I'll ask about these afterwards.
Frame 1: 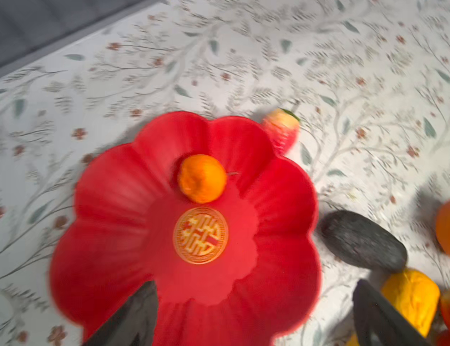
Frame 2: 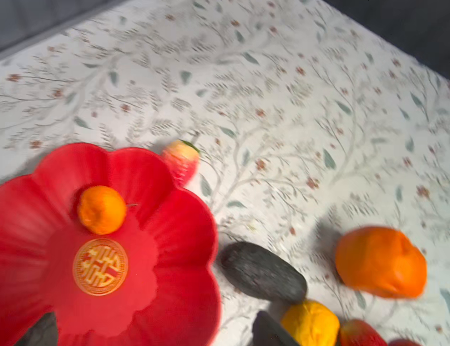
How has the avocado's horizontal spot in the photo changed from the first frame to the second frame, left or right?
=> left
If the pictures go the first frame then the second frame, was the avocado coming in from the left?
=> no
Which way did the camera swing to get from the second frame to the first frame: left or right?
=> left
